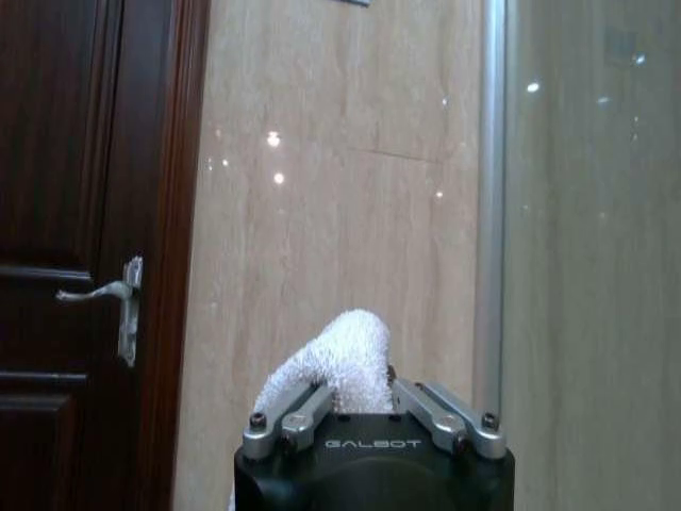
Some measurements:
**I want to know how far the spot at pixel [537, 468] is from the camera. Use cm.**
61.4 cm

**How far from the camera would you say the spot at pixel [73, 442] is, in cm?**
60.7 cm

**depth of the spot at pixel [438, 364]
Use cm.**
62.1 cm

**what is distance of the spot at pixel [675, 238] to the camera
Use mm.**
700 mm

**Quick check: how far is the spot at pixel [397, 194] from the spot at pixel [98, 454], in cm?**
64.8 cm

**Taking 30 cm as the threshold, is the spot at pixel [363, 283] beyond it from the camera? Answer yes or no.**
yes

